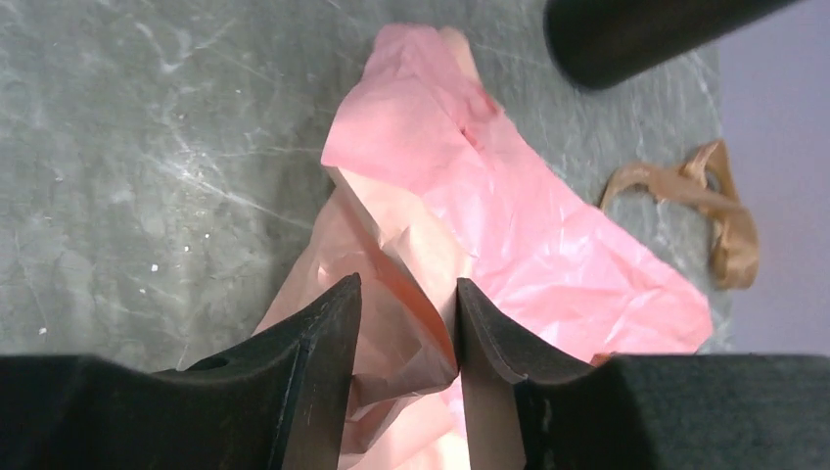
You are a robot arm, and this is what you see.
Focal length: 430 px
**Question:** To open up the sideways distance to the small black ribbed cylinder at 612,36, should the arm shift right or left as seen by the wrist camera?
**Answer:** left

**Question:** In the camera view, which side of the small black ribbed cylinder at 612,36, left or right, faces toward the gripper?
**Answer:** left

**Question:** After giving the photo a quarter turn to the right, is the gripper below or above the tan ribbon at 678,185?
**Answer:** above

